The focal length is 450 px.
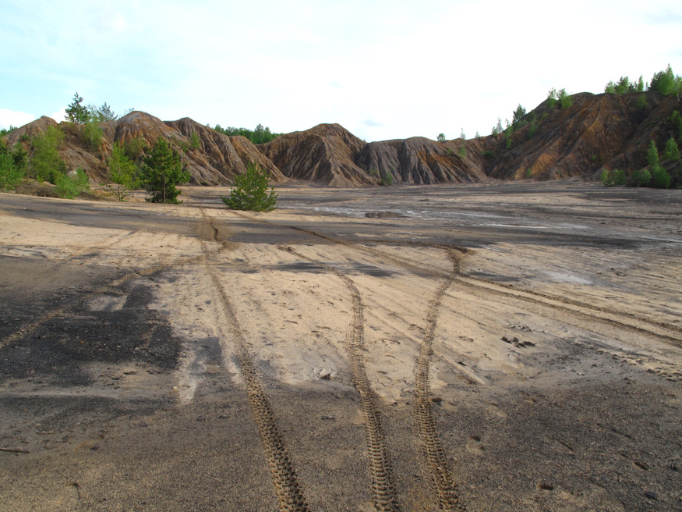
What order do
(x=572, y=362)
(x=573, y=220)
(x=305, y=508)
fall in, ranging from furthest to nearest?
(x=573, y=220)
(x=572, y=362)
(x=305, y=508)

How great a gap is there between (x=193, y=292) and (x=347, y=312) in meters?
2.75

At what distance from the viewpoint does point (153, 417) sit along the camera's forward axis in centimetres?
386

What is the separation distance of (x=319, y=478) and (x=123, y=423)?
180cm

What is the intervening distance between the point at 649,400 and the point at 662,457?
3.75 feet

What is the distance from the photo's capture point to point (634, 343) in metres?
6.12

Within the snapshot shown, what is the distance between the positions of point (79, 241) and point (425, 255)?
366 inches

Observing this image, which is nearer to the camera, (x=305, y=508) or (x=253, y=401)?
(x=305, y=508)

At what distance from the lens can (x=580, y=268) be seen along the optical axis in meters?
11.1

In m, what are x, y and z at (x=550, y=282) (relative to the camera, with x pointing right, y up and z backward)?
(4.54, -0.57, -9.66)

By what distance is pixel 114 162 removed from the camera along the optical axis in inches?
1417

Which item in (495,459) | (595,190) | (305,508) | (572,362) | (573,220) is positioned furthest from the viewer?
(595,190)

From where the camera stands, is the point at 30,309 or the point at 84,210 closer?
the point at 30,309

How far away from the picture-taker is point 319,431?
3787 mm

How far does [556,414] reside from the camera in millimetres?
4225

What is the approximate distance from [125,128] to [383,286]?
82482mm

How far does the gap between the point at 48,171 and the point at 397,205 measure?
36471 mm

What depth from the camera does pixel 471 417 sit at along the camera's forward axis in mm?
4099

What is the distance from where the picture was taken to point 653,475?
3291 mm

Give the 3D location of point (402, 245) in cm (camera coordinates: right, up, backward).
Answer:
(199, 34, -1446)

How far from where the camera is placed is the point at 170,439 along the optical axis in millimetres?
3546

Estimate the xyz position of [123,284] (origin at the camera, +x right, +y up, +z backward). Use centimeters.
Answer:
(-385, -51, -788)

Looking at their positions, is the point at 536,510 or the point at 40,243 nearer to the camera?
the point at 536,510
